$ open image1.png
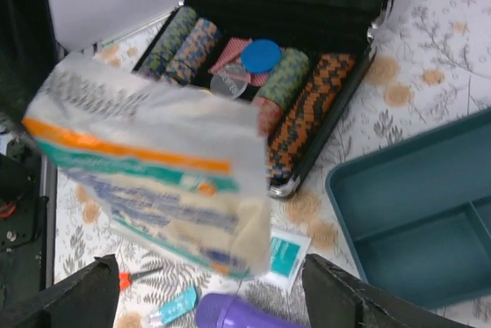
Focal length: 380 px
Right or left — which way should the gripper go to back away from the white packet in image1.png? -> Right.
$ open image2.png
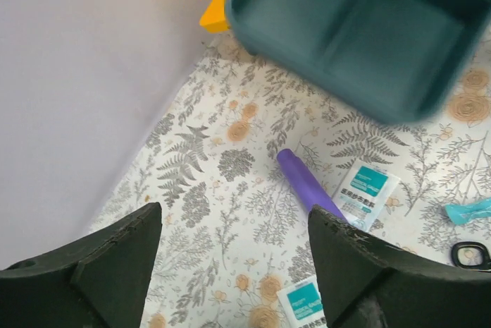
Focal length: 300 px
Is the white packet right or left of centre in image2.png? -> Right.
